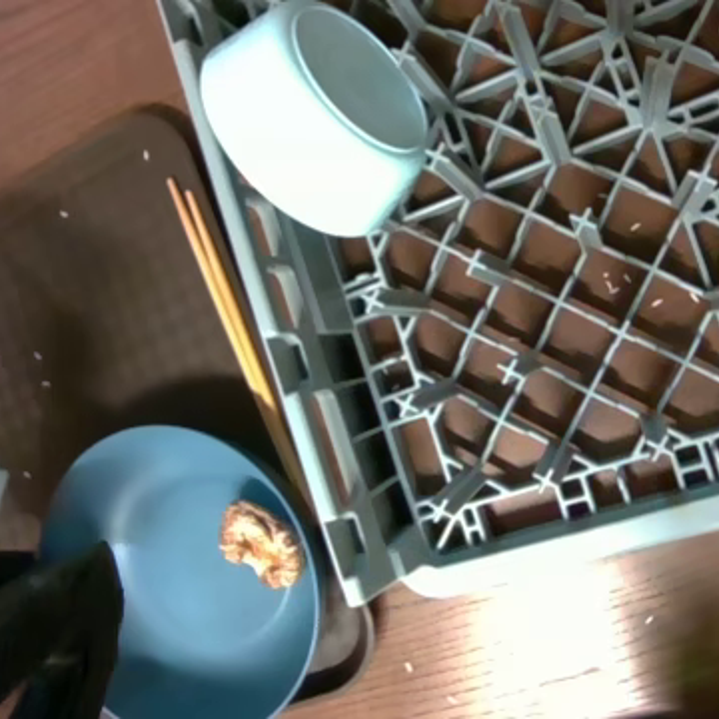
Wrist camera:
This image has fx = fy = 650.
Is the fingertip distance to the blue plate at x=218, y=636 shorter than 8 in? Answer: no
